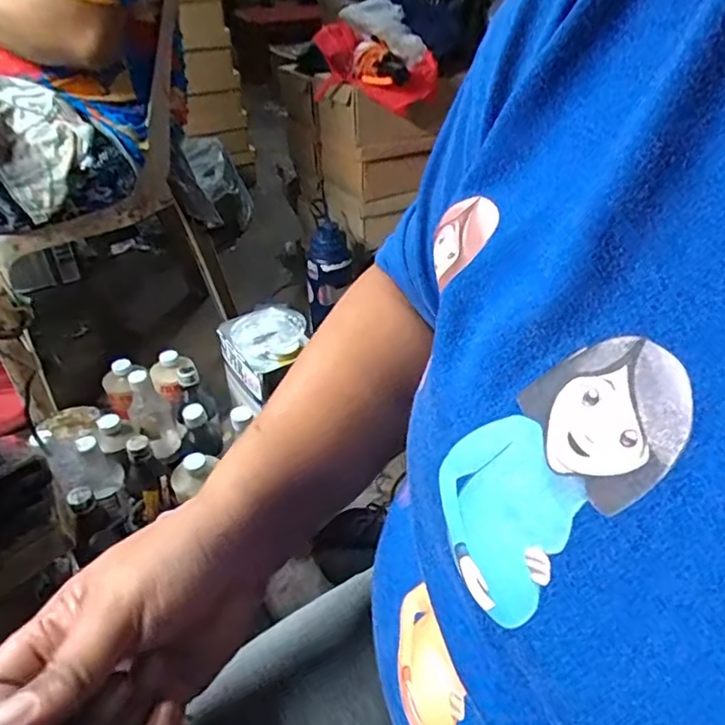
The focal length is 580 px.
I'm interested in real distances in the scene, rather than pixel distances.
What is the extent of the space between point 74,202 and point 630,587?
3.009 ft

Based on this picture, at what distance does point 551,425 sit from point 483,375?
26 millimetres

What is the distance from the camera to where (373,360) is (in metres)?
0.33

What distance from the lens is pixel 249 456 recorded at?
29.5cm

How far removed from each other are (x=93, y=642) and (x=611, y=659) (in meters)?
0.19

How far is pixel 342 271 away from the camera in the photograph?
1.13 metres

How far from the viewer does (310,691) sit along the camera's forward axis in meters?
0.30

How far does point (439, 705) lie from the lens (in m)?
0.21

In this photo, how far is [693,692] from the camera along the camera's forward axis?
128mm

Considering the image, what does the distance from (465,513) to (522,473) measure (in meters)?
0.02

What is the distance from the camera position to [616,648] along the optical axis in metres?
0.14

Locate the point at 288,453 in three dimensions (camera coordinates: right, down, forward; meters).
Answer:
(-0.037, 0.046, 0.297)

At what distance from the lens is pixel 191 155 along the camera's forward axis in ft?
5.26

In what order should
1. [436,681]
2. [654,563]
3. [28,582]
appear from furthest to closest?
[28,582], [436,681], [654,563]

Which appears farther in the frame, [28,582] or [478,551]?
[28,582]

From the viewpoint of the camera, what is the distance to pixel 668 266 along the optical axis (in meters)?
0.16

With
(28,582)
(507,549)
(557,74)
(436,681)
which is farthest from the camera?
(28,582)

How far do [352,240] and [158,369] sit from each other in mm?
445

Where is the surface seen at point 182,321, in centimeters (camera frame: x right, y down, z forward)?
(-41.2, -9.3, 134.1)

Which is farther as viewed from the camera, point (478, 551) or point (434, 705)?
point (434, 705)

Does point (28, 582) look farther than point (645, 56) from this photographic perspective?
Yes

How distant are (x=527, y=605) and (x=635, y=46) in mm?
166

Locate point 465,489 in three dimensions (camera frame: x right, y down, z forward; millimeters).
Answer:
(32, 39, 179)
